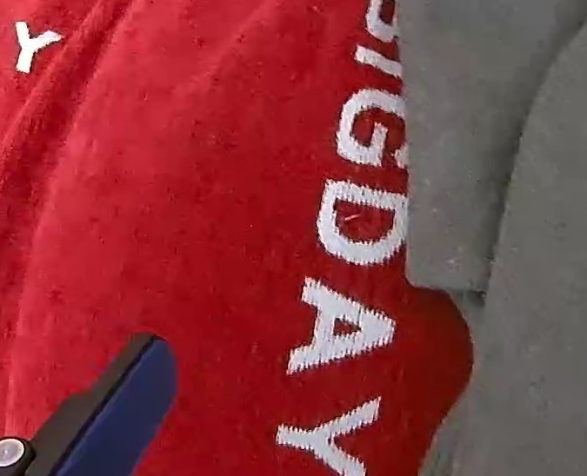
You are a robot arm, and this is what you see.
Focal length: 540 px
I'd like the distance from the camera to the red cloth at (130, 156).
Answer: Depth: 24 cm.
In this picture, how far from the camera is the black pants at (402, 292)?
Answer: I don't see any black pants in this image.
